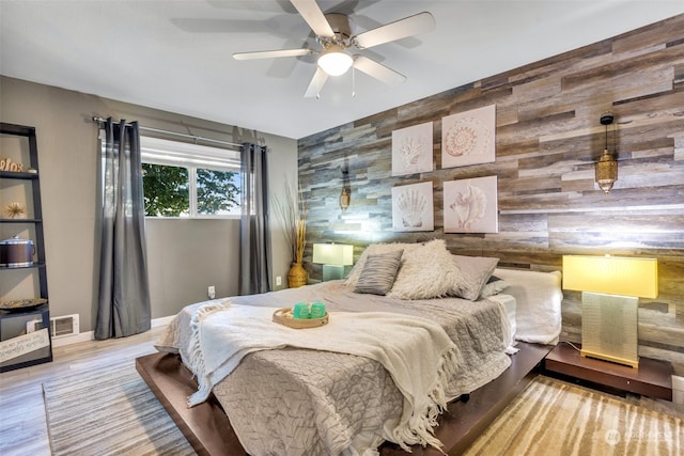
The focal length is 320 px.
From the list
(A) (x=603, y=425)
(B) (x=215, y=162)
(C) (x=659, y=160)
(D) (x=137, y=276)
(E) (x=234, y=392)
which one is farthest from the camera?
(B) (x=215, y=162)

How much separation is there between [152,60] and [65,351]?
2.77 m

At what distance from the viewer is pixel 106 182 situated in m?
3.35

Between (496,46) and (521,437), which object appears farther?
(496,46)

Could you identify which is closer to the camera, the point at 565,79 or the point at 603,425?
the point at 603,425

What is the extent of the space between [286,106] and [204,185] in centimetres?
152

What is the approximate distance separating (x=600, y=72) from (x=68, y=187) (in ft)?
15.7

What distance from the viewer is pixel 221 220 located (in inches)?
168

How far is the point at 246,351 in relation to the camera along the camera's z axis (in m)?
1.55

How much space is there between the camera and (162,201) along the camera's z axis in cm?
388

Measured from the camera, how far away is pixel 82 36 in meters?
2.31

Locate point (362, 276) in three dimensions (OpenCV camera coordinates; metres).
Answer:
(0.19, 0.44, 2.99)

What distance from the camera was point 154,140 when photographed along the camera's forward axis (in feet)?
12.3

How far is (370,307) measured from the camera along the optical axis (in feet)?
7.79

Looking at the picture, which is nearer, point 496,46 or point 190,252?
point 496,46

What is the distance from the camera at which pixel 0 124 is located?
108 inches

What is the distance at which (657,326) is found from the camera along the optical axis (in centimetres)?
226

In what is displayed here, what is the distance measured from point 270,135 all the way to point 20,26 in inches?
111

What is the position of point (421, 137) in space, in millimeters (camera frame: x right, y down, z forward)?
(863, -985, 3508)

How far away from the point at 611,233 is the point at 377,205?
7.38 feet

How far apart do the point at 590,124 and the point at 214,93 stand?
11.1ft

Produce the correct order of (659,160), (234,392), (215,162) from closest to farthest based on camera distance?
(234,392) → (659,160) → (215,162)

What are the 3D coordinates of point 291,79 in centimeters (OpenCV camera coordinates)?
(-47, -139, 302)
